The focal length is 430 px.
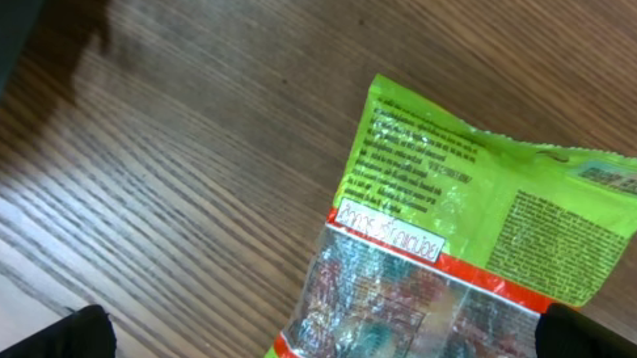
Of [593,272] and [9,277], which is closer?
[593,272]

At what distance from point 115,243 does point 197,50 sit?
10.9 centimetres

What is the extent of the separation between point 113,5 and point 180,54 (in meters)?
0.039

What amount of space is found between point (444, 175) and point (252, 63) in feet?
0.344

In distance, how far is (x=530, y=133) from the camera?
7.99 inches

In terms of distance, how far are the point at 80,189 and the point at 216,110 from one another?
0.276 feet

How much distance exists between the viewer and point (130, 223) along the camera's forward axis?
0.224m

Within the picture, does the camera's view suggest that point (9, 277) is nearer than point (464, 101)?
No

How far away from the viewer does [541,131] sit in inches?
7.97

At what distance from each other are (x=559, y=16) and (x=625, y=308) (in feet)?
0.499

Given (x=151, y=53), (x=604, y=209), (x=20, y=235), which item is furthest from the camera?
(x=20, y=235)

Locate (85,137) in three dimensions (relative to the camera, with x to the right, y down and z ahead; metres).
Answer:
(-0.118, -0.021, 0.218)

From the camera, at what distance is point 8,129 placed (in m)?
0.220

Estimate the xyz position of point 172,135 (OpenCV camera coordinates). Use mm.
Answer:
(-73, -22, 215)

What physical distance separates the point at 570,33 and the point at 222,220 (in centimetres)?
19.2

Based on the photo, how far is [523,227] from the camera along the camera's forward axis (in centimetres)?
18.5

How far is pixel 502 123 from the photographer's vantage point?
0.666 ft

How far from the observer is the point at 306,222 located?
21.8cm

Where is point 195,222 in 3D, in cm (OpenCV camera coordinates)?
(-6.3, 2.2, 22.2)

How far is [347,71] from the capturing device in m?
0.204

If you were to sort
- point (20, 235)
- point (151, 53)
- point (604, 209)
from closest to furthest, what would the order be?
point (604, 209), point (151, 53), point (20, 235)

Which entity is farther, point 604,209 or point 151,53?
point 151,53

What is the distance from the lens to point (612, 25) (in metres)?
0.192
